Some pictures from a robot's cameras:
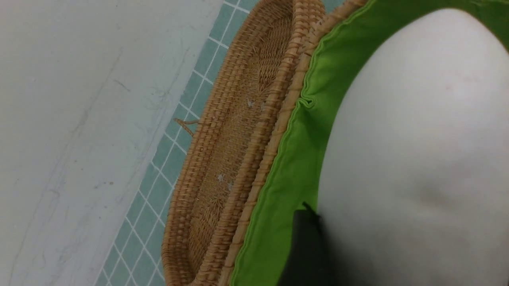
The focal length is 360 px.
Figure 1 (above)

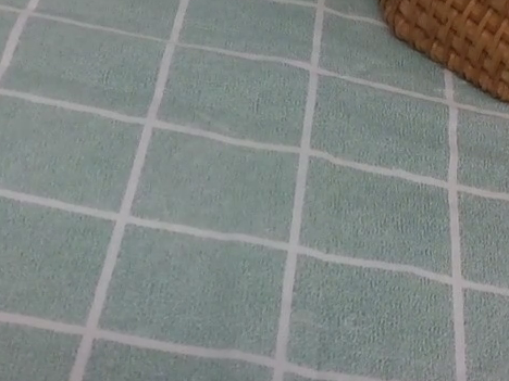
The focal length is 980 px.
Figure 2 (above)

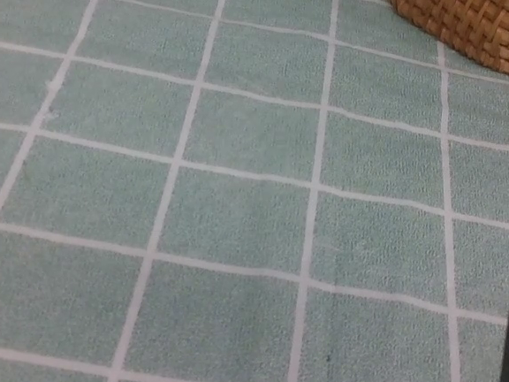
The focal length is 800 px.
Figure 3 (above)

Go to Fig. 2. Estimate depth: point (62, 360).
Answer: Approximately 226 mm
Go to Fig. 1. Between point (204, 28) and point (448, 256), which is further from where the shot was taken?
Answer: Point (204, 28)
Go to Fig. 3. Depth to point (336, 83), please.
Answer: Approximately 303 mm
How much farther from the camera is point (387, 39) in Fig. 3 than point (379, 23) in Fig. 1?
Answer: 138 mm
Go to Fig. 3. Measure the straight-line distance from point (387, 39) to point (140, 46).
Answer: Approximately 103 mm
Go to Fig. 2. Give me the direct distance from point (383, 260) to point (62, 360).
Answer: Approximately 93 mm
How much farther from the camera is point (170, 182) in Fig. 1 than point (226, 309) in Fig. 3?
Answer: 242 mm
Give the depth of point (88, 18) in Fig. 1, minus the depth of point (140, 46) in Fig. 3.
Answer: 73 mm
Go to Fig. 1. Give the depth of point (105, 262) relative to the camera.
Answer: Approximately 538 mm
